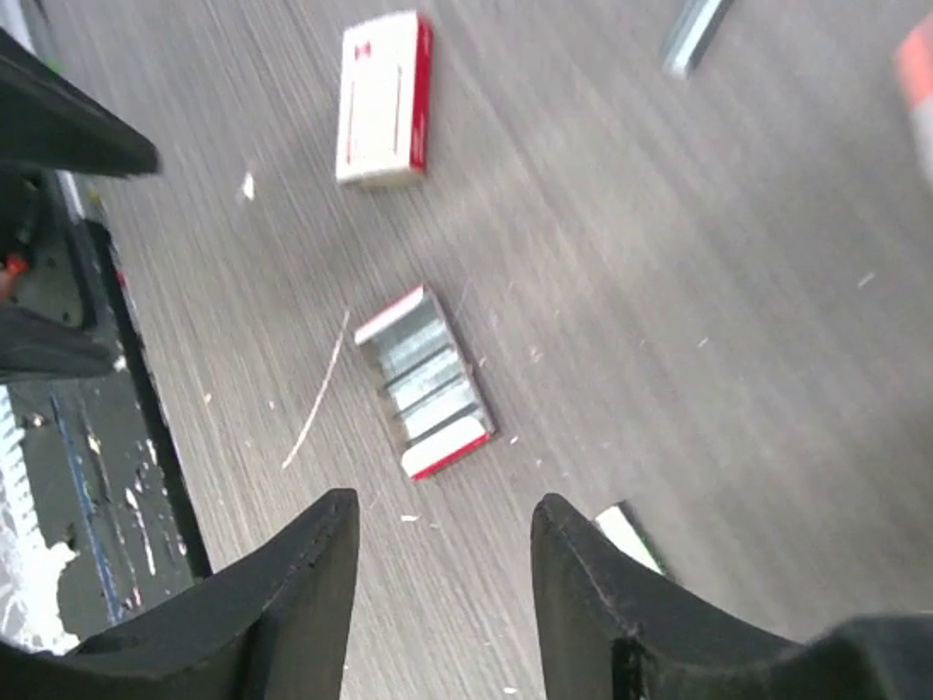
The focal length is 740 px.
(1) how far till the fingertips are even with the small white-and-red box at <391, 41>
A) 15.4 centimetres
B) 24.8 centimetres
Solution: B
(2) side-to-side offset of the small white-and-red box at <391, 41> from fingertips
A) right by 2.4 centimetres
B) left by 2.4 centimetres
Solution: B
